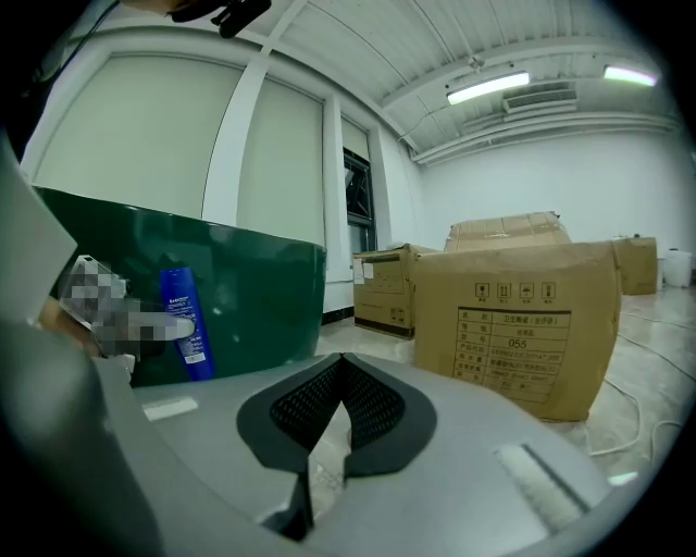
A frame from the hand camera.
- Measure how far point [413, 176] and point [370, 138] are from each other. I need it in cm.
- Best guess: 102.0 cm.
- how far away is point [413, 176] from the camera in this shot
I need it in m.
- I'd estimate 2.523 m.
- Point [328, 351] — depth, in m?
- 0.790 m, roughly.
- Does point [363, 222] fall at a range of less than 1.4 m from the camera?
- no
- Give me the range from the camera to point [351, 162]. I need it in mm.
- I'd estimate 1883 mm.
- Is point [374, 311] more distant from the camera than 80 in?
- no
